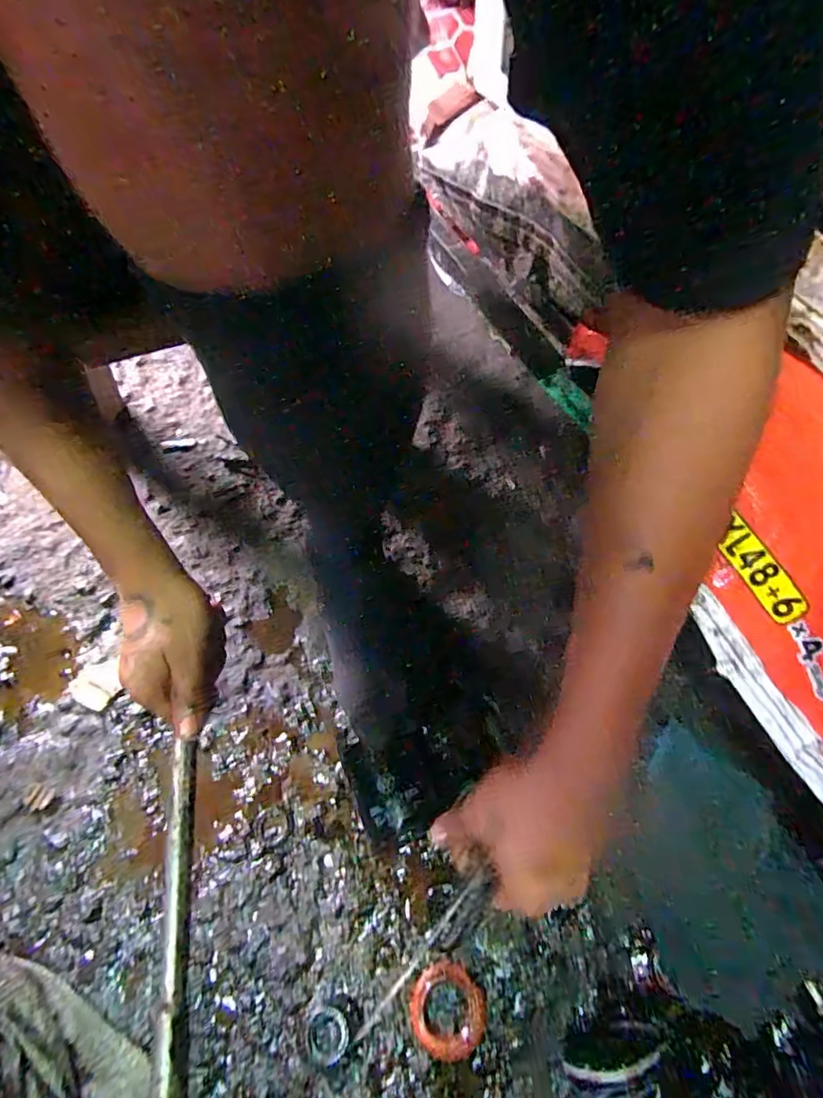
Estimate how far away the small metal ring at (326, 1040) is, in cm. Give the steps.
Edge pixels: (329, 1005), (329, 1068)
Actual span ≈ 4.6 cm
Span in pixels = 1068 − 1005 = 63 px
Focal length ≈ 540 px
Distance from the camera = focal length × actual span ÷ span in pixels = 540 × 4.6 ÷ 63 = 39.4 cm
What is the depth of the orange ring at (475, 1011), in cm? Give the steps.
Edge pixels: (446, 958), (446, 1063)
Actual span ≈ 7.7 cm
Span in pixels = 1063 − 958 = 105 px
Distance from the camera = focal length × actual span ÷ span in pixels = 540 × 7.7 ÷ 105 = 39.6 cm
